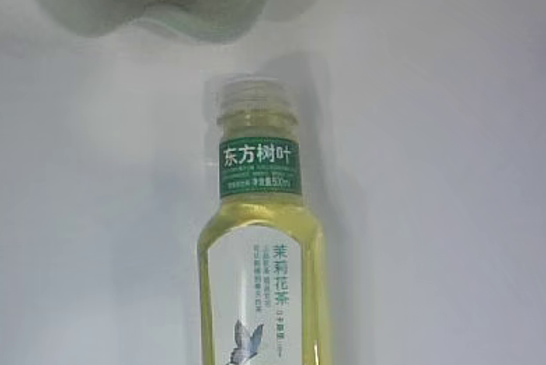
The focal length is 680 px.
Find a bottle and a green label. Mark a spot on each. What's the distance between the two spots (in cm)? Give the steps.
Bottle: at (263, 262), depth ~ 32.0 cm
Green label: at (256, 164), depth ~ 33.4 cm
Gap across the image ~ 4.8 cm
Depth gap = 33.4 - 32.0 = 1.4 cm
Straight-line distance = sqrt(gap across the image**2 + depth gap**2) = sqrt(4.8**2 + 1.4**2) = 5.0 cm
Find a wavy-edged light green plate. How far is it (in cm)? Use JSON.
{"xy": [91, 0], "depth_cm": 35.3}
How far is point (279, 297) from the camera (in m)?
0.320
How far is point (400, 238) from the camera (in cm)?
38.1
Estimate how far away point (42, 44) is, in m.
0.391
